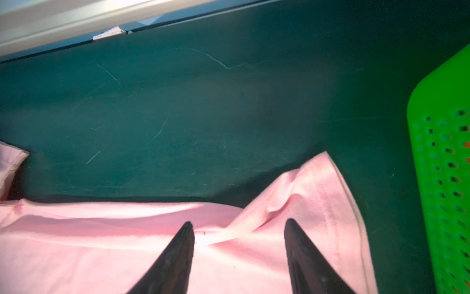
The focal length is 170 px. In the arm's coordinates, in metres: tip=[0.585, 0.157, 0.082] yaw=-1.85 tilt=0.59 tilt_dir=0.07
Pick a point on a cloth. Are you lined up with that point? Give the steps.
Cloth: at (72, 247)
Spot straight below the gripper: (246, 204)
Offset right in the image ≈ -0.206 m
Offset up in the image ≈ -0.060 m
Image right, in the arm's axes = (cos(yaw), sin(yaw)) = (cos(-1.85), sin(-1.85)) = (-0.276, -0.961)
Image up, in the arm's axes = (-sin(yaw), cos(yaw)) = (0.961, -0.276)
Move = offset right × image right + offset up × image up = -0.206 × (-0.276, -0.961) + (-0.060) × (0.961, -0.276) = (-0.001, 0.215) m
Target = tip + move = (0.585, 0.157) + (-0.001, 0.215) = (0.584, 0.372) m
Length of the move = √((-0.001)² + 0.215²) = 0.215 m
Lined up (within 0.02 m)? 0.215 ≥ 0.02, so no
